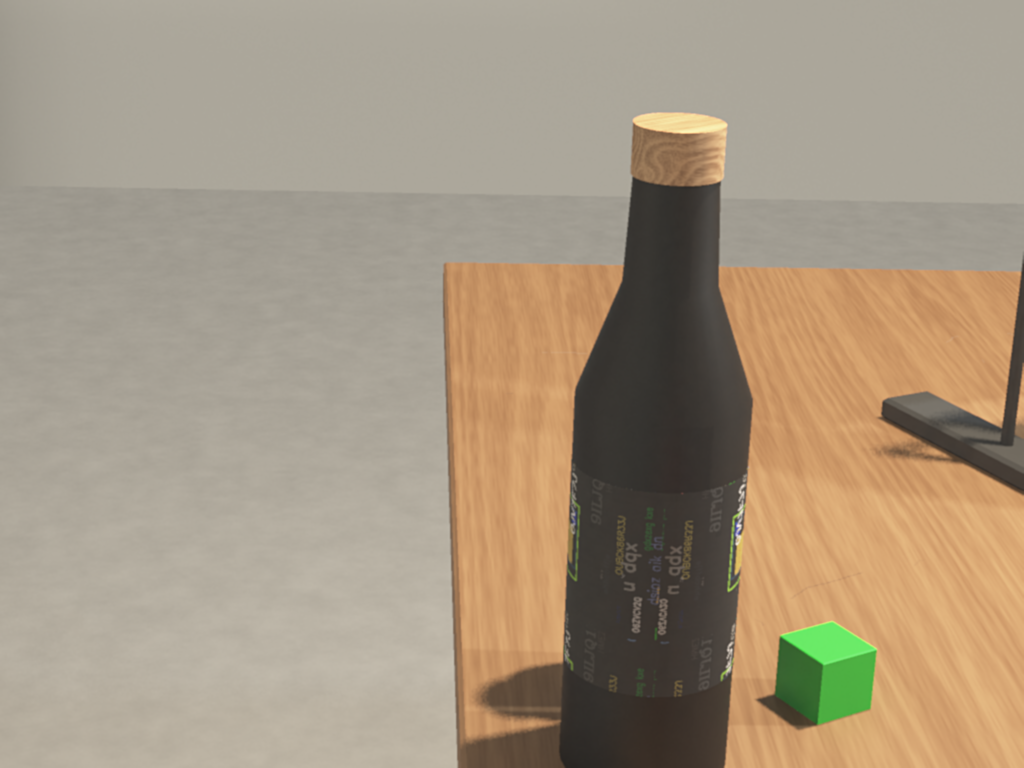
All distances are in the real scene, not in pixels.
A straight line from pixel (675, 541) to pixel (729, 214) would be 445.1 centimeters long.
Seen from the camera, the bottle @ (658, 479) lies at a depth of 63.0 centimeters.
Between the block @ (825, 672) and pixel (211, 426), the one that comes first in depth is the block @ (825, 672).
The estimated depth of pixel (894, 329) from the camera is 117.5 centimeters.
